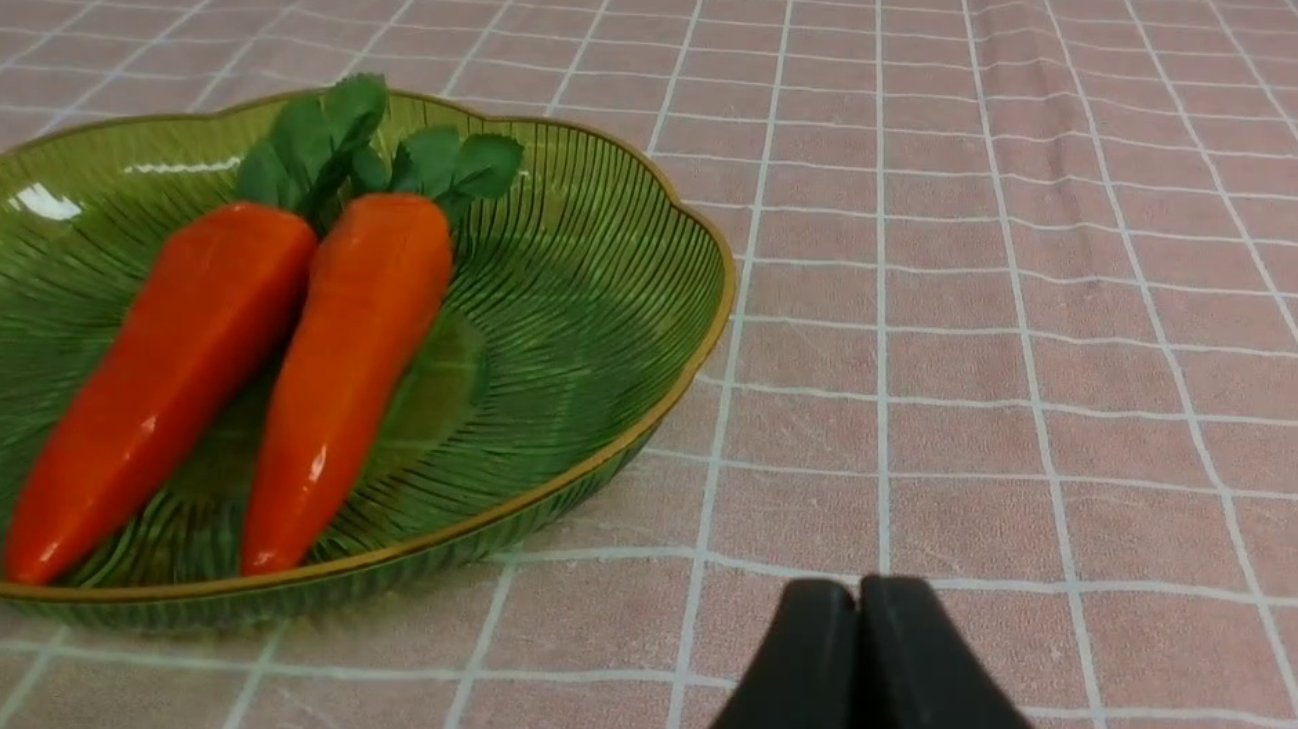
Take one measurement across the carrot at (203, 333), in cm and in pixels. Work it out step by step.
Real size ~ 3.8 cm
Edges: (137, 294), (258, 366)
Apparent size = sqrt((258 - 137)**2 + (366 - 294)**2) = 141 px
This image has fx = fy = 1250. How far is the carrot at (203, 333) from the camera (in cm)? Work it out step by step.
Depth = focal length * real size / apparent size = 1250 * 3.8 / 141 = 33.7 cm
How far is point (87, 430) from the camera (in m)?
0.312
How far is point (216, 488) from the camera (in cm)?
33.7
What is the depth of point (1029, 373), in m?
0.404
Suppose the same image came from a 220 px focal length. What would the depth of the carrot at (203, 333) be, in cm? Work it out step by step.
Depth = focal length * real size / apparent size = 220 * 3.8 / 141 = 5.9 cm
